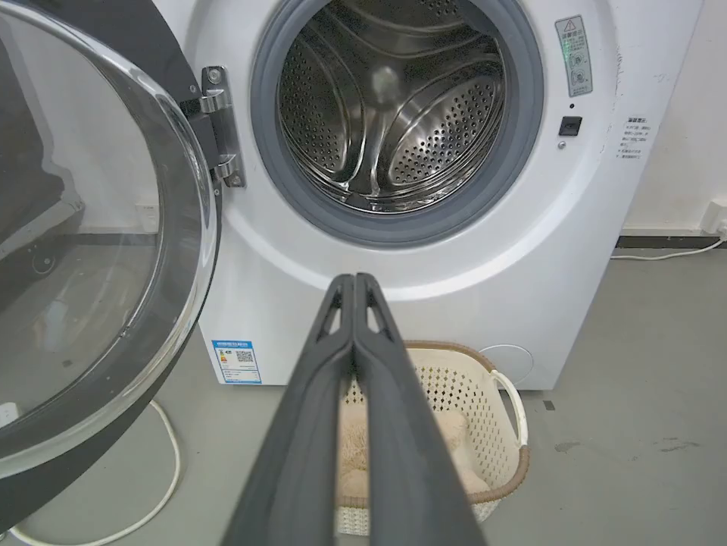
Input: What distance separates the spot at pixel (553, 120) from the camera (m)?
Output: The range from the camera to the spot at pixel (553, 120) is 0.423m.
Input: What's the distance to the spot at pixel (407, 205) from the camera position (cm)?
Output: Measured from the camera, the spot at pixel (407, 205) is 53.6cm away.
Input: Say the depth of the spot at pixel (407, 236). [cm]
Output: The depth of the spot at pixel (407, 236) is 51.7cm.
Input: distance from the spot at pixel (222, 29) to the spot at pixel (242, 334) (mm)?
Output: Between the spot at pixel (222, 29) and the spot at pixel (242, 334), the distance is 427mm.
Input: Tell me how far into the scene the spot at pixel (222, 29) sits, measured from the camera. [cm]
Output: From the lens, the spot at pixel (222, 29) is about 38.4cm away.
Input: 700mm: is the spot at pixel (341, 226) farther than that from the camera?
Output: No
